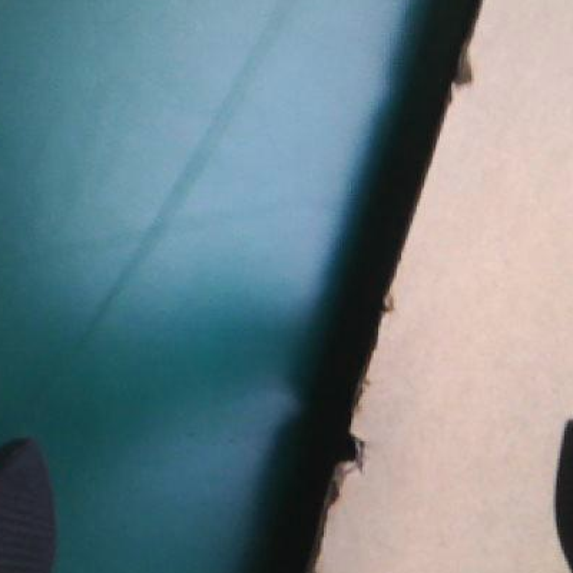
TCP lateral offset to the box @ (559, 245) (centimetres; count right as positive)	6.8
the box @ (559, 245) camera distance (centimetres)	18.4
